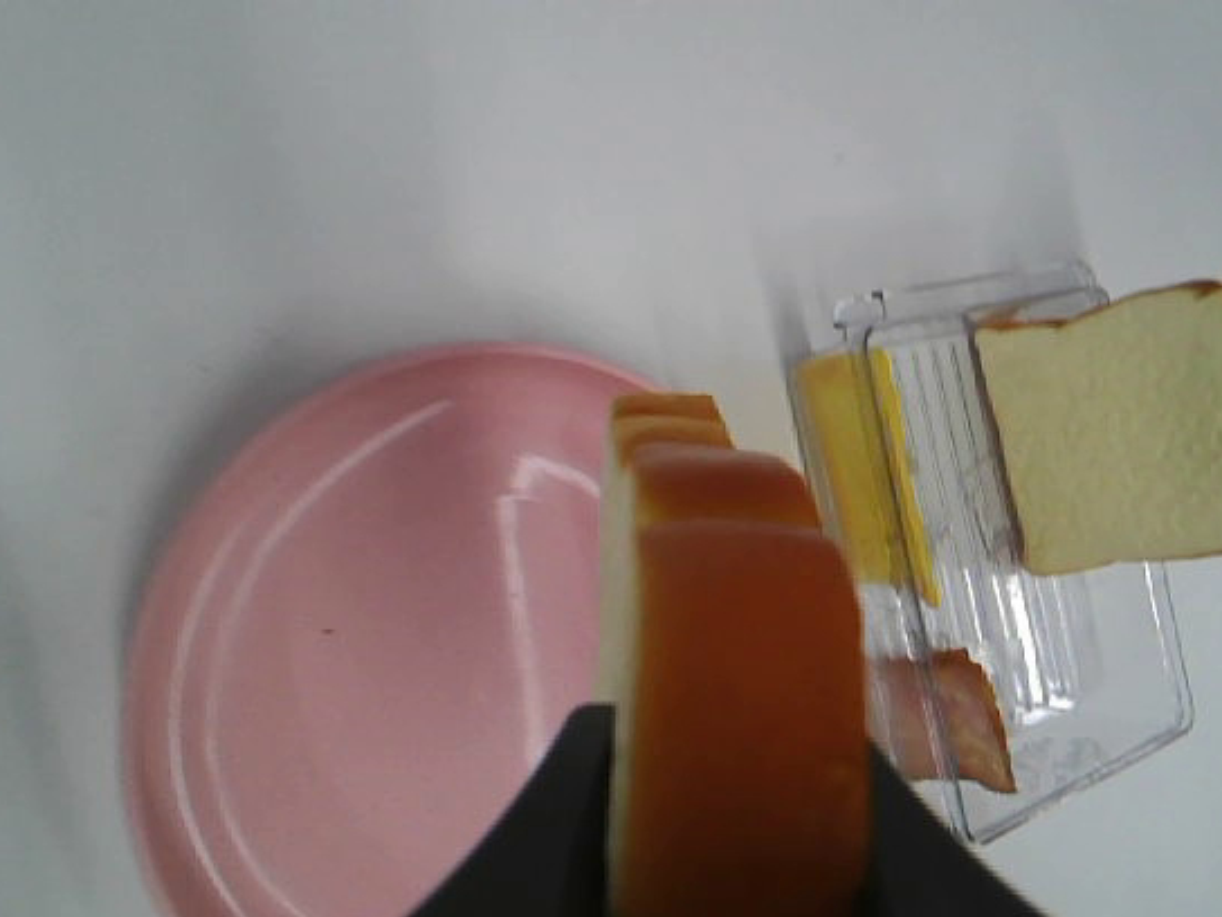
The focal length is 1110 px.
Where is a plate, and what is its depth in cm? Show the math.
Location: (365, 639)
Edges: (165, 904), (576, 355)
Span in the image = sqrt((576 - 165)^2 + (904 - 355)^2) = 686 px
True span: about 18.2 cm
Distance from the camera = focal length * true span / span in the image = 1110 * 18.2 / 686 = 29.4 cm
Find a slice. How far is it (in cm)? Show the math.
Location: (1184, 421)
Edges: (1155, 290), (1211, 554)
Span in the image = sqrt((1211 - 1155)^2 + (554 - 290)^2) = 270 px
True span: about 9.9 cm
Distance from the camera = focal length * true span / span in the image = 1110 * 9.9 / 270 = 40.7 cm
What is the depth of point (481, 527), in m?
0.344
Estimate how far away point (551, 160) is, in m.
0.373
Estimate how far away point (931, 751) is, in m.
0.384
